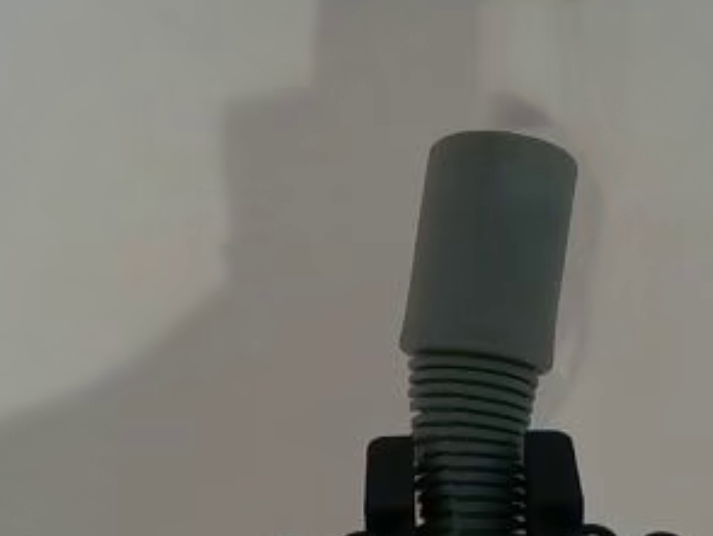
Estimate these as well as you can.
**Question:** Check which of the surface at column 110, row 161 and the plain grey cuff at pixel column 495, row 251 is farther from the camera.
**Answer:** the surface at column 110, row 161

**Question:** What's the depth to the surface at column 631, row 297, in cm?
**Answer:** about 26.2 centimeters

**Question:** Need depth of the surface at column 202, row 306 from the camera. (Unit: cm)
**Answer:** about 22.7 centimeters

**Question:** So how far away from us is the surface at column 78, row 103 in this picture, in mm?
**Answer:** about 216 millimeters

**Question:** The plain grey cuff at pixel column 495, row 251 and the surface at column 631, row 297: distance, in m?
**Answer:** about 0.107 meters

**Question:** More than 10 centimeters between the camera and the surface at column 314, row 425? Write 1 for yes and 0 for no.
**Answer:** 1

